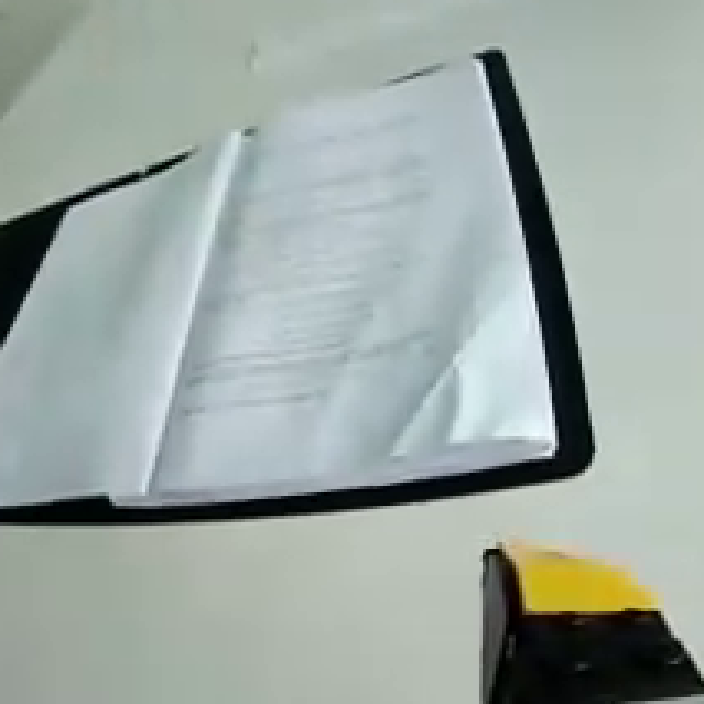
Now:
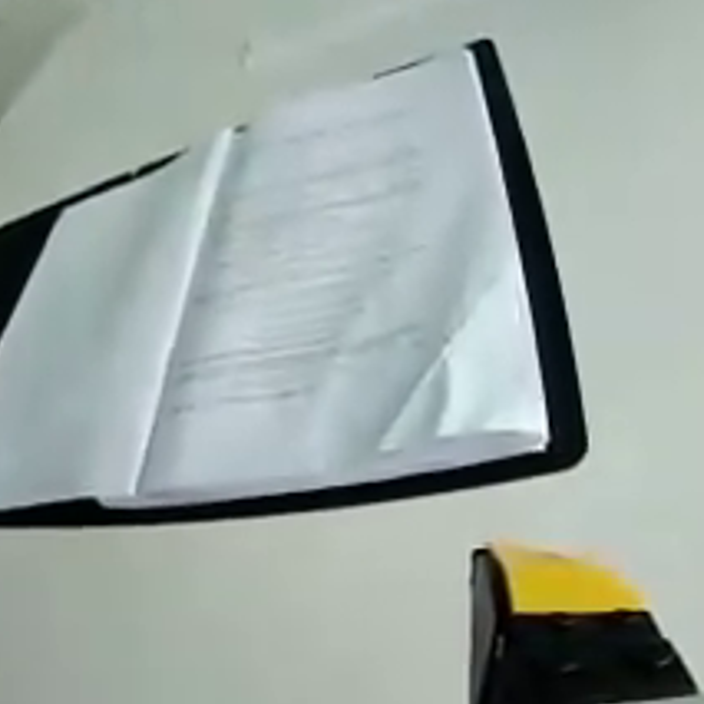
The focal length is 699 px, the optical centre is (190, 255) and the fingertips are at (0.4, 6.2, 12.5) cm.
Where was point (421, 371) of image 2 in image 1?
[432, 378]
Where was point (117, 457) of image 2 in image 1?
[128, 457]
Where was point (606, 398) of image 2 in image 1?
[615, 406]
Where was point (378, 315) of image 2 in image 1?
[389, 321]
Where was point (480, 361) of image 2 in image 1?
[491, 370]
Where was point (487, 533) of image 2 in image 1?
[496, 534]
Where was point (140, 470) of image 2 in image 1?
[152, 470]
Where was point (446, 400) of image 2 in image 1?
[458, 407]
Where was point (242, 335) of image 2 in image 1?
[253, 338]
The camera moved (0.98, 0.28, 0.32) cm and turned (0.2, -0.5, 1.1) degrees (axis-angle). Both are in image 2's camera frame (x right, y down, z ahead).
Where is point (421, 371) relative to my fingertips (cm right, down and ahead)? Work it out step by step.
Same point in image 1: (432, 378)
Lens distortion: too large to triangulate
Estimated depth ≈ 27.3 cm
Right of the camera ≈ 9.5 cm
Down from the camera ≈ 4.8 cm
From the fingertips = (right, down, depth) − fingertips = (9.5, 4.8, 27.3) − (0.4, 6.2, 12.5) = (9.1, -1.4, 14.8) cm
Would closing now pinch that exact spot? no
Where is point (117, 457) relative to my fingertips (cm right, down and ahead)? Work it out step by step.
Same point in image 1: (128, 457)
Lens distortion: small
Without the rotation = (128, 457) rotated by (-0.2, 0.5, -1.1) degrees = (138, 461)
Disparity in x = 138 − 117 = 21 px
Pixels from centre = 138 − 190 = -52 px
Depth = (focal length × move right − pixels from centre × move ahead) ÷ disparity = (699 × 0.98 − (-52) × 0.32) ÷ 21 = (685.02 − (-16.64)) ÷ 21 = 701.66 ÷ 21 = 33.4 cm
Right of the camera ≈ -3.6 cm
Down from the camera ≈ 10.0 cm
From the fingertips = (right, down, depth) − fingertips = (-3.6, 10.0, 33.4) − (0.4, 6.2, 12.5) = (-4.0, 3.8, 20.9) cm
Would closing now pinch that exact spot? no
